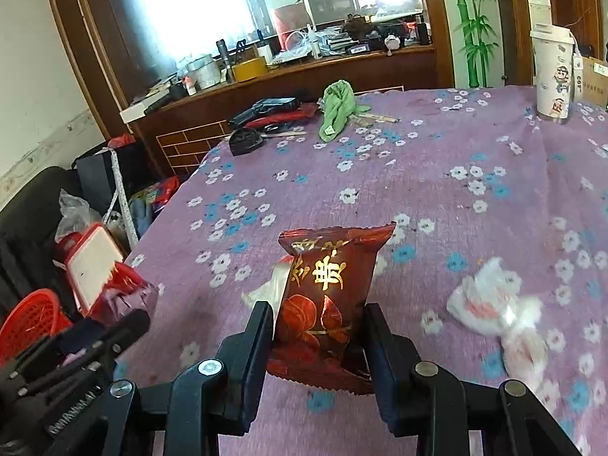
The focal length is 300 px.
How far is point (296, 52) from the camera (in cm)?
78.0
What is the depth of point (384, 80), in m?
0.735
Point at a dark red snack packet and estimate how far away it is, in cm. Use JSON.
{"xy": [328, 296], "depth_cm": 10.6}
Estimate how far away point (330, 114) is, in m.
0.524
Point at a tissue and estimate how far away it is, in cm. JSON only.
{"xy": [498, 306], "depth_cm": 17.4}
